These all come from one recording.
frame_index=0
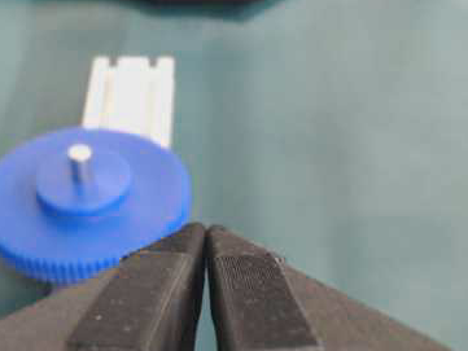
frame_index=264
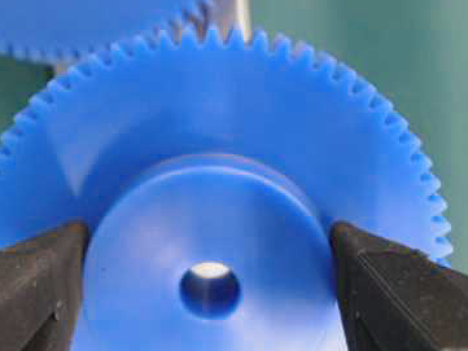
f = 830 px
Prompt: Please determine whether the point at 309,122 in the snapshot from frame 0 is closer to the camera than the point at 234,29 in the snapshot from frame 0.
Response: yes

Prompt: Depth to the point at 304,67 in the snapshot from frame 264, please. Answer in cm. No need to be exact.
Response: 16 cm

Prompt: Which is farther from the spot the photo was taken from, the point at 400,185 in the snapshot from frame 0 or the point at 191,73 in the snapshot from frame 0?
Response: the point at 191,73 in the snapshot from frame 0

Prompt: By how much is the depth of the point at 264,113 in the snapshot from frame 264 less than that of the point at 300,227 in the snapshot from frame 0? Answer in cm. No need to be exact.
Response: 21 cm

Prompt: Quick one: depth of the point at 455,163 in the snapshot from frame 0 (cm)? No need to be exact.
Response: 42 cm

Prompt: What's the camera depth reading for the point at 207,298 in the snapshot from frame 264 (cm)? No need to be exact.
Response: 16 cm

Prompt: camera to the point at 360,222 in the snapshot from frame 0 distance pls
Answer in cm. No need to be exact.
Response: 38 cm

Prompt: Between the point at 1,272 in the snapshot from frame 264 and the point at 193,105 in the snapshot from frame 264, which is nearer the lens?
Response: the point at 1,272 in the snapshot from frame 264

